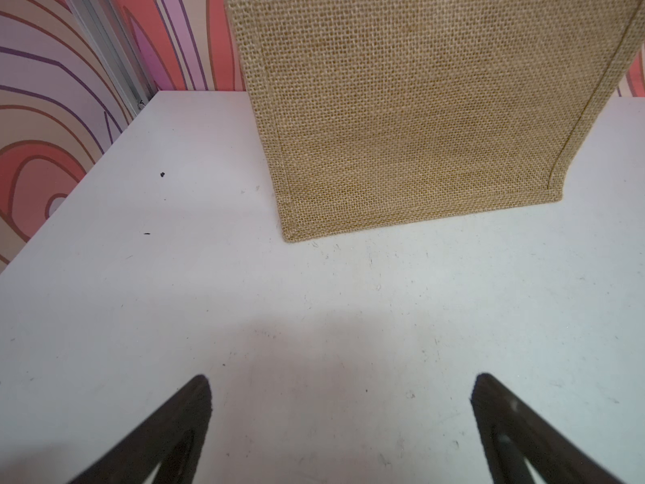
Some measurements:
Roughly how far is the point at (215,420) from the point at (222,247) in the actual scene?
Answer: 0.110 metres
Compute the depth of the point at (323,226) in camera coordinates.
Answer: 0.212 metres
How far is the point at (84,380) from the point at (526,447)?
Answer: 0.213 metres
